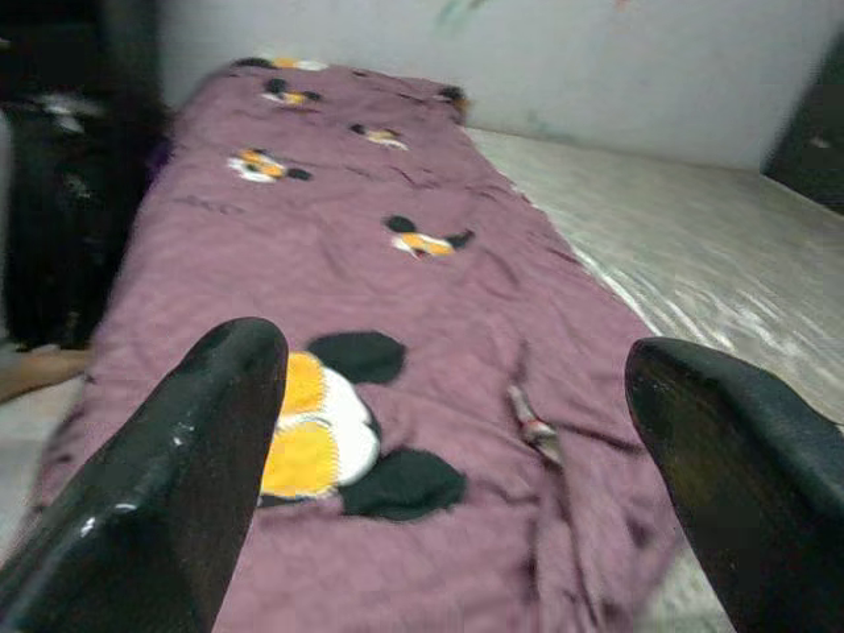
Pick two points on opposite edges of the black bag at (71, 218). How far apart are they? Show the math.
True size ≈ 44.3 cm
Edges: (71, 118), (71, 347)
Apparent size = 347 − 118 = 229 px
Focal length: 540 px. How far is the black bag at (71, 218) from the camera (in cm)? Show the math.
Distance from the camera = focal length × true size ÷ apparent size = 540 × 44.3 ÷ 229 = 104.5 cm
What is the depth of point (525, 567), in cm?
35.9
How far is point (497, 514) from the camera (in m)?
0.402
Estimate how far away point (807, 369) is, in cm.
75.6
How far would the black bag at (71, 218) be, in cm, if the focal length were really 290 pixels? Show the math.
Distance from the camera = focal length × true size ÷ apparent size = 290 × 44.3 ÷ 229 = 56.1 cm
